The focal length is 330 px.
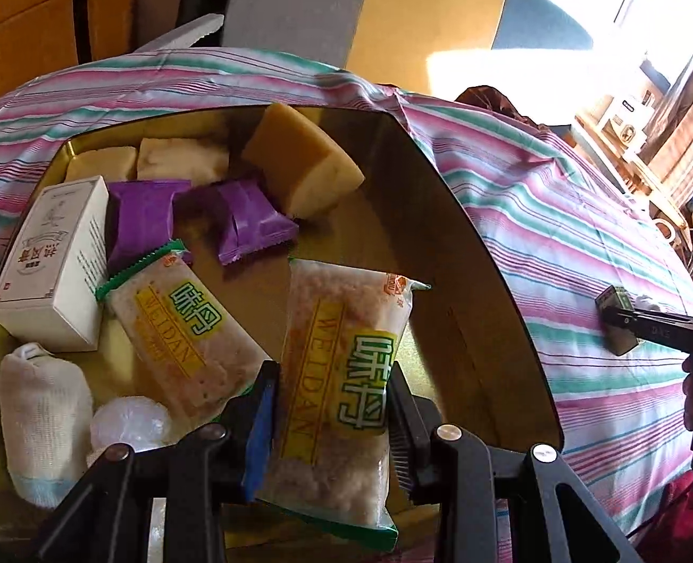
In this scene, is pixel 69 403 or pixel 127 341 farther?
pixel 127 341

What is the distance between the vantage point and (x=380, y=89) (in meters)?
0.390

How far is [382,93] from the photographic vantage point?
379mm

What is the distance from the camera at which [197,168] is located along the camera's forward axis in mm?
201

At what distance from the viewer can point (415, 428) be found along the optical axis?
0.080m

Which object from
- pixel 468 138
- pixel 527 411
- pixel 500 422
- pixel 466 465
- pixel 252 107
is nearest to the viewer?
pixel 466 465

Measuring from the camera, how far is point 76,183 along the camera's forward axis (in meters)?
0.145

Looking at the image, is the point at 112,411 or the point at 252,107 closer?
the point at 112,411

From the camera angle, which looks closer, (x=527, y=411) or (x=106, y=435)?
(x=106, y=435)

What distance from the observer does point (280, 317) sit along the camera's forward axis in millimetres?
187

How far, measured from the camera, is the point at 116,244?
0.160 metres

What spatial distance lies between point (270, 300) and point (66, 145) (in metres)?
0.209

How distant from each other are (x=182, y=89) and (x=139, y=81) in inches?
3.42

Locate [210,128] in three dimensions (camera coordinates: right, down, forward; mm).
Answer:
(-106, -121, 222)

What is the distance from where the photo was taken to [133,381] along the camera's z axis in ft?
0.467

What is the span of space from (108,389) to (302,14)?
95.1cm

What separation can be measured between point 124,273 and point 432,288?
19.9 cm

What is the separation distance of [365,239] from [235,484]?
0.196 metres

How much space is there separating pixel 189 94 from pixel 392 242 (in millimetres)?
304

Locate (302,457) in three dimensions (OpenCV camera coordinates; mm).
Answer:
(-14, 56, 93)

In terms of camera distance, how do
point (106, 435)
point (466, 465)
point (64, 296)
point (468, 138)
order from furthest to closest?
point (468, 138) > point (64, 296) > point (106, 435) > point (466, 465)

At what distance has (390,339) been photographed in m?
0.110

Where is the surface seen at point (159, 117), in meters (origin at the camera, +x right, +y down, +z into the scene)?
(-0.141, -0.127, 0.198)
